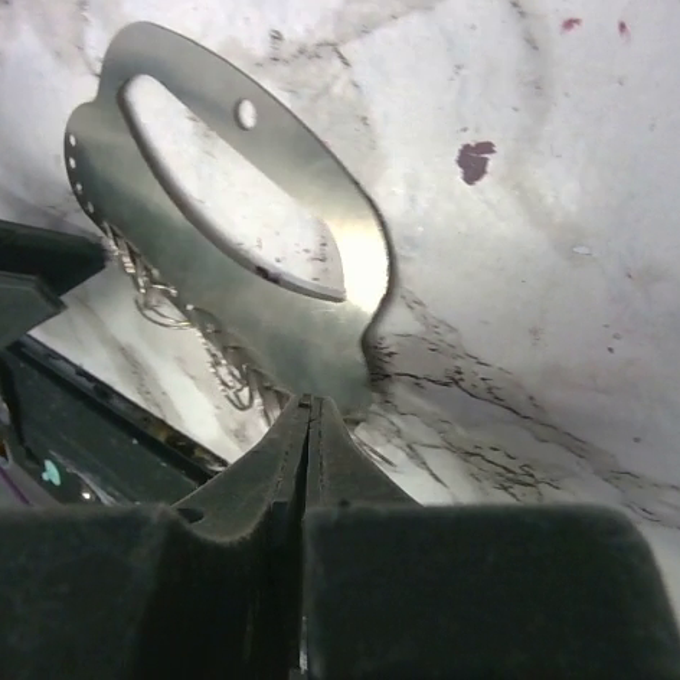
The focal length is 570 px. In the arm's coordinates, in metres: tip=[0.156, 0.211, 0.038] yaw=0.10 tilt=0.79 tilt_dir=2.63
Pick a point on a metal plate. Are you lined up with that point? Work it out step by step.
Metal plate: pixel (300, 337)
Where the gripper would land if lowered vertically: (368, 376)
Gap right in the image ≈ -0.026 m
Gap up in the image ≈ 0.006 m
Image right, in the arm's axes = (cos(yaw), sin(yaw)) = (cos(0.10), sin(0.10)) = (0.995, 0.100)
Image up, in the arm's axes = (-sin(yaw), cos(yaw)) = (-0.100, 0.995)
Move = gap right × image right + gap up × image up = -0.026 × (0.995, 0.100) + 0.006 × (-0.100, 0.995) = (-0.026, 0.003) m
New position = tip + move = (0.156, 0.211) + (-0.026, 0.003) = (0.130, 0.214) m
Distance to move = √((-0.026)² + 0.003²) = 0.026 m
Lined up (within 0.02 m)? 0.026 ≥ 0.02, so no
